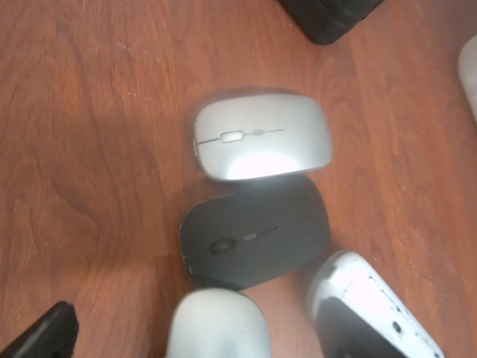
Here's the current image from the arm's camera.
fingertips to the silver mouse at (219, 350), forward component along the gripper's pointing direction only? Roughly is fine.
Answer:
14 millimeters
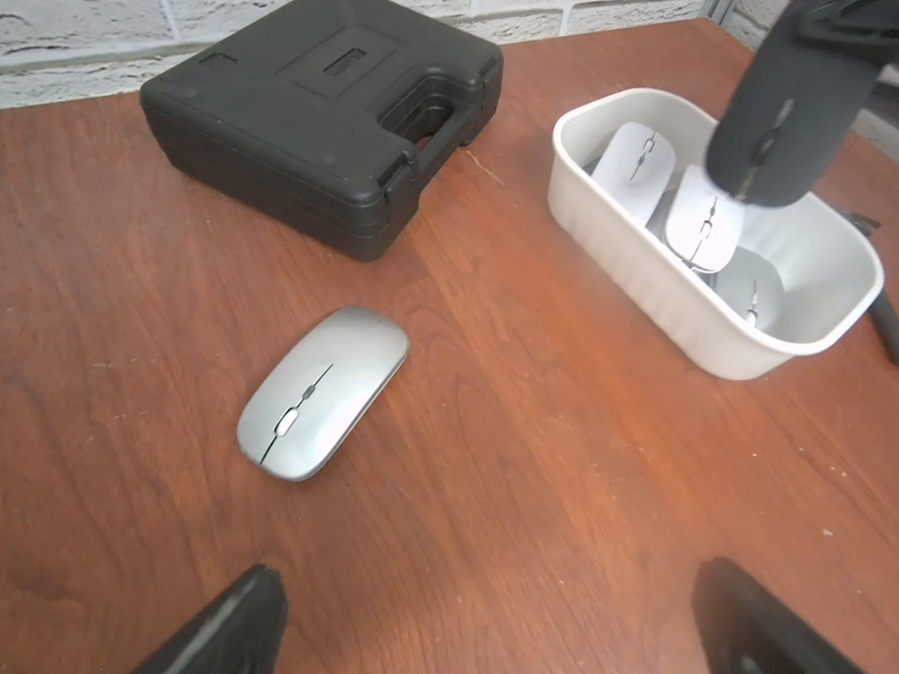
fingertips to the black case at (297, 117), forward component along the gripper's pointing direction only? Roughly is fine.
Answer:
272 millimeters
